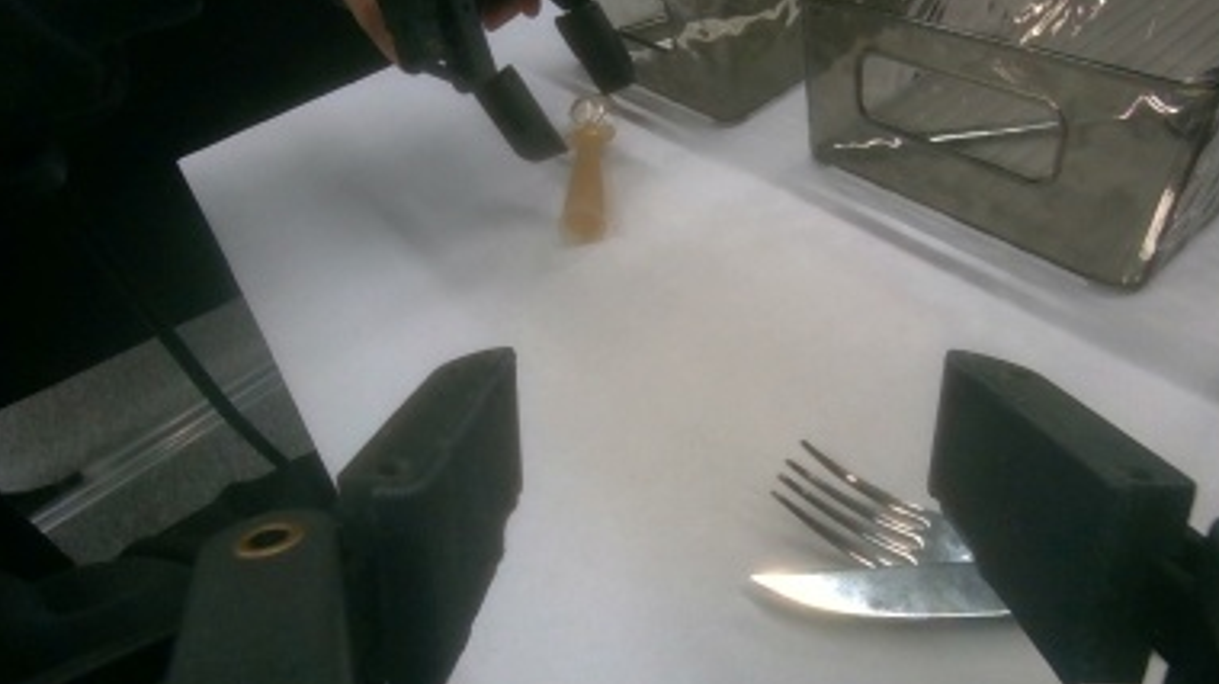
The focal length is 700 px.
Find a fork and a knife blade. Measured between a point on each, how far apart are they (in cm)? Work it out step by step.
Fork: pixel (877, 528), depth ≈ 19.7 cm
Knife blade: pixel (931, 592), depth ≈ 17.8 cm
Difference across the image ≈ 1.5 cm
Depth difference = 19.7 - 17.8 = 1.9 cm
Straight-line distance = √(difference across the image² + depth difference²) = √(1.5² + 1.9²) = 2.4 cm
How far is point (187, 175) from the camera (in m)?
0.439
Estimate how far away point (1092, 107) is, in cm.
20.4
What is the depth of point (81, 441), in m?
1.224
